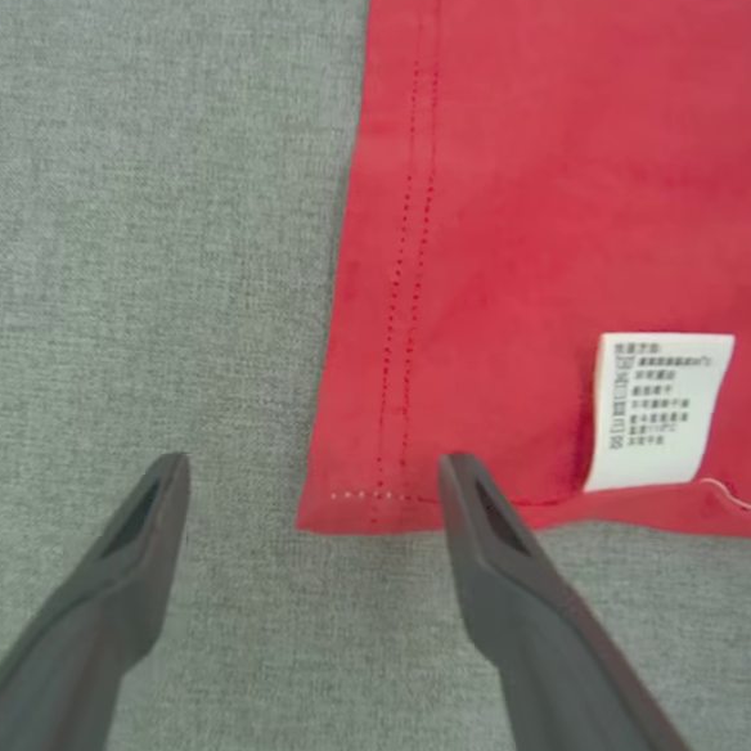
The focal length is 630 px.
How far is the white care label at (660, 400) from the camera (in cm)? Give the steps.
True size ~ 3.0 cm
Edges: (652, 485), (667, 334)
Apparent size = sqrt((667 - 652)**2 + (485 - 334)**2) = 152 px
Depth = focal length * true size / apparent size = 630 * 3.0 / 152 = 12.4 cm
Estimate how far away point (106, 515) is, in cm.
13.3
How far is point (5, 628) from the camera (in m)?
0.13
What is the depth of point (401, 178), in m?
0.14
